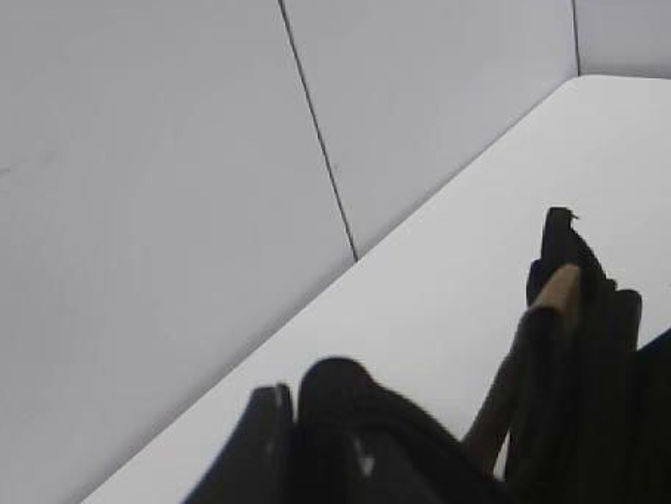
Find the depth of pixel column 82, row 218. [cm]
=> It's roughly 44.3 cm from the lens.
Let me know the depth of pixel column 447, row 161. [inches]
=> I'd say 26.6 in.
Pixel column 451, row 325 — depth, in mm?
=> The depth is 519 mm.
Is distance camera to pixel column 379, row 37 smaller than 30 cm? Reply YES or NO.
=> NO
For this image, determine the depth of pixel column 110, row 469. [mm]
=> Its depth is about 500 mm.
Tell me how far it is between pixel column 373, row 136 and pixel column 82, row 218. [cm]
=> They're about 25.9 cm apart.
